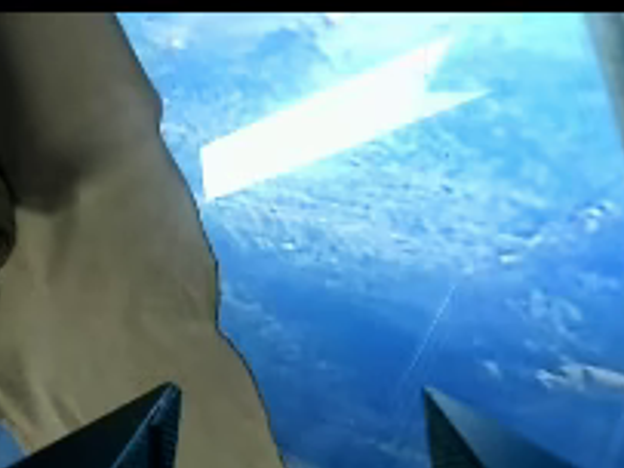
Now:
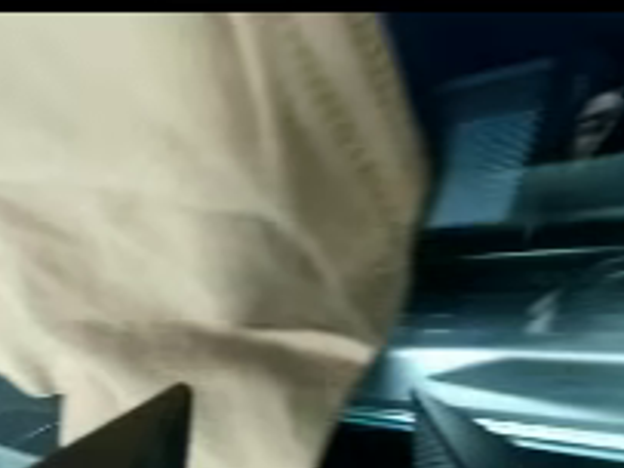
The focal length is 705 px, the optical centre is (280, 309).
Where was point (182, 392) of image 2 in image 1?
on the gripper
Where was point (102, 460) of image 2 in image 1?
on the gripper
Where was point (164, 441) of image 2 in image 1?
on the gripper
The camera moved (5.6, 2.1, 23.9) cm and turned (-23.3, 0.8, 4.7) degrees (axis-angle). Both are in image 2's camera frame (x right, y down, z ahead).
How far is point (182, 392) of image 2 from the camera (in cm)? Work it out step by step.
Same point in image 1: it moves with the camera, so can't triangulate
Depth by eye ≈ 15.9 cm
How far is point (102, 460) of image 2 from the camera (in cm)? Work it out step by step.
Same point in image 1: it moves with the camera, so can't triangulate
Depth by eye ≈ 11.9 cm
